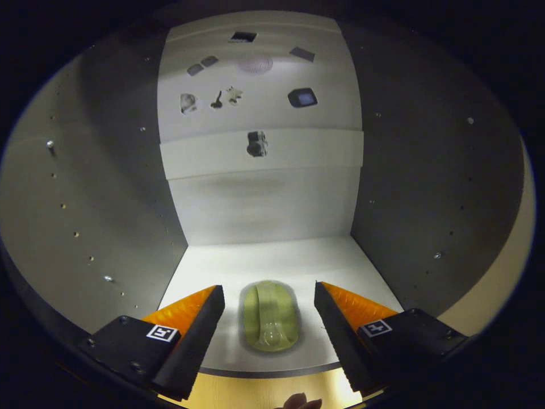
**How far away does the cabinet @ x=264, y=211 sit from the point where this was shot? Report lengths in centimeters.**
31.3 cm.

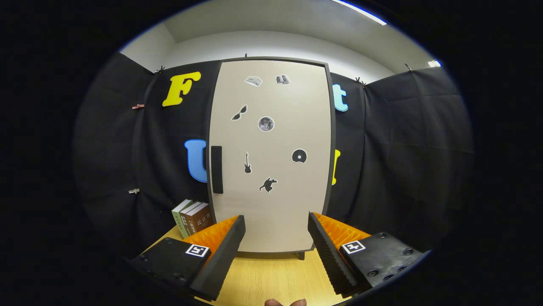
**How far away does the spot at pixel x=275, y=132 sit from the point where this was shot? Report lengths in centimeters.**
36.8 cm.

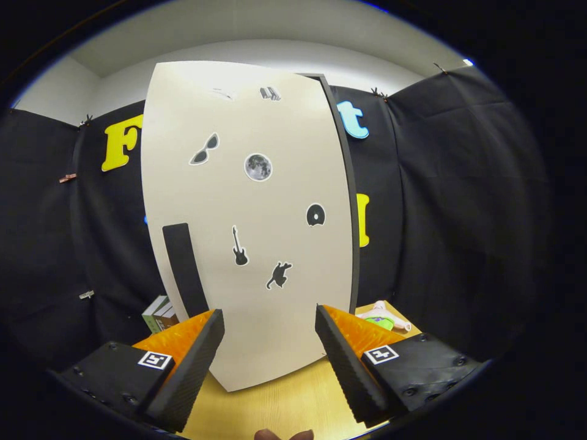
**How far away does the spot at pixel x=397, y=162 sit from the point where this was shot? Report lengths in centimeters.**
98.1 cm.

